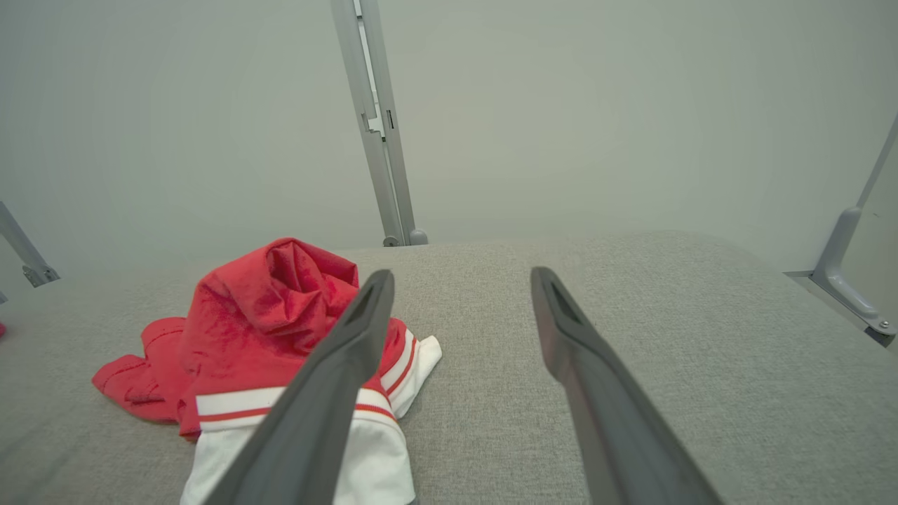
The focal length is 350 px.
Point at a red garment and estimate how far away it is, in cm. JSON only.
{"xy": [272, 299], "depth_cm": 19.1}
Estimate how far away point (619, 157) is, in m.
0.68
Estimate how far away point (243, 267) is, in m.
0.19
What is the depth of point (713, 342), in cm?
26.6
